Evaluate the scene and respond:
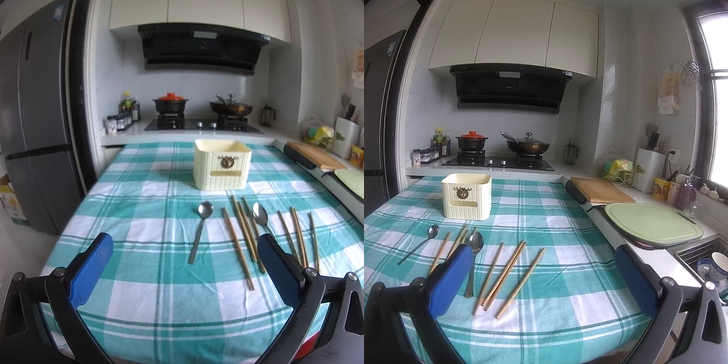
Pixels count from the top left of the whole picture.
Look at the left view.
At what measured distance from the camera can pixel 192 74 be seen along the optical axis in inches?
48.89

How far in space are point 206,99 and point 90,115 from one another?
3.164 feet

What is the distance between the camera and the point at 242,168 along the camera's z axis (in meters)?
0.489

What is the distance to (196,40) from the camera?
938 mm

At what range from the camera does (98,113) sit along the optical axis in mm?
848

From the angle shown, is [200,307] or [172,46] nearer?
[200,307]

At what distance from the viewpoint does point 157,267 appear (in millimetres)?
287

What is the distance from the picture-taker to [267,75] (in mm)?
1215

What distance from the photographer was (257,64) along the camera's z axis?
3.852 ft

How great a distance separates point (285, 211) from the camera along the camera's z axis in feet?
1.395

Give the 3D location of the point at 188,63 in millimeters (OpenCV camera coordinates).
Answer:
(46, -931, 1131)

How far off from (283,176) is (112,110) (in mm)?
1123

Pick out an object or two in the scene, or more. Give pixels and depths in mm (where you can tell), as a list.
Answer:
- cream utensil holder (222, 164): 478 mm
- grey fridge (35, 126)
- teal checked tablecloth (141, 252): 318 mm
- stove (202, 124): 1108 mm

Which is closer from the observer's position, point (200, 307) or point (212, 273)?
point (200, 307)

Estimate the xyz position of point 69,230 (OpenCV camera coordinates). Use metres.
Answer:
(-0.280, 0.119, 0.352)

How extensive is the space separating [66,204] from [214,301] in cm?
120.1

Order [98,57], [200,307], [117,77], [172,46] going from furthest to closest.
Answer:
[117,77], [172,46], [98,57], [200,307]

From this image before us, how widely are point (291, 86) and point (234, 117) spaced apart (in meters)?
0.528
